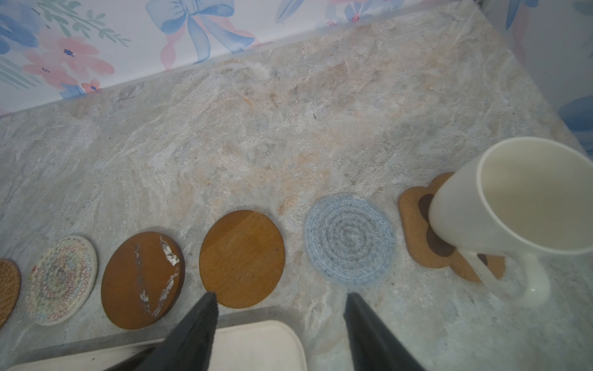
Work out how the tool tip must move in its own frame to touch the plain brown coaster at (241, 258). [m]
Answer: left 0.045 meters, down 0.103 meters and forward 0.130 meters
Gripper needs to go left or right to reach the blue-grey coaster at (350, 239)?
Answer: right
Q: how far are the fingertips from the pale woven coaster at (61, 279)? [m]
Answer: ~0.364 meters
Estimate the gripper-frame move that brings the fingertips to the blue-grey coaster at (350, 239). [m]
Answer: right 0.087 meters, down 0.080 meters and forward 0.135 meters
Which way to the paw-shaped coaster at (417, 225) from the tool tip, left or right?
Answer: right
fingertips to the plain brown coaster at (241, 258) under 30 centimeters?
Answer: yes
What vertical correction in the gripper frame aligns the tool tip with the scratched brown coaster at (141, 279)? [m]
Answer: down 0.132 meters
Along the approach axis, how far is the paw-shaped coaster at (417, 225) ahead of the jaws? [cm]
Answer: ~13.7 centimeters
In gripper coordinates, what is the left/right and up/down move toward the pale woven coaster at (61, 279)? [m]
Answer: left 0.299 meters and down 0.150 meters
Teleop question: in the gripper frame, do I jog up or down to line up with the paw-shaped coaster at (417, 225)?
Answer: down
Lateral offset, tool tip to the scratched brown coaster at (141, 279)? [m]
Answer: left 0.174 meters
